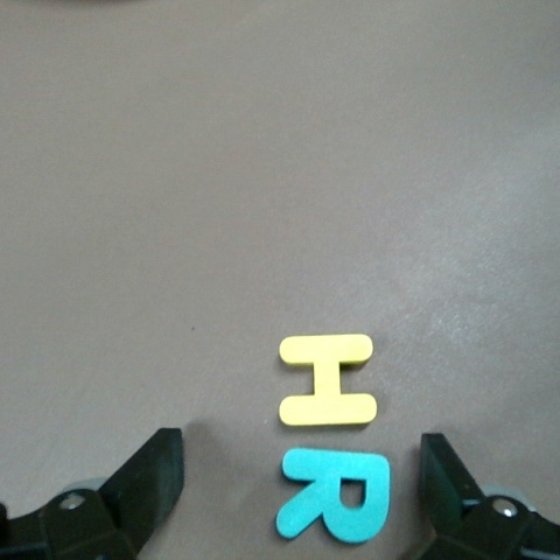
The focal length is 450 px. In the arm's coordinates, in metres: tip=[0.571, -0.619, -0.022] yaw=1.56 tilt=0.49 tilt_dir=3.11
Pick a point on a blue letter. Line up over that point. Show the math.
Blue letter: at (321, 467)
Going straight down, the gripper lands at: (303, 456)
Offset right in the image ≈ 0.007 m
Offset up in the image ≈ -0.005 m
Image right, in the arm's axes = (cos(yaw), sin(yaw)) = (cos(1.56), sin(1.56)) = (0.011, 1.000)
Image up, in the arm's axes = (-sin(yaw), cos(yaw)) = (-1.000, 0.011)
Move = offset right * image right + offset up * image up = 0.007 * (0.011, 1.000) + (-0.005) * (-1.000, 0.011) = (0.005, 0.007) m
Target = tip + move = (0.571, -0.619) + (0.005, 0.007) = (0.576, -0.612) m
Distance to move = sqrt(0.005^2 + 0.007^2) = 0.009 m
Lined up before the move (within 0.02 m)? 0.009 < 0.02, so yes
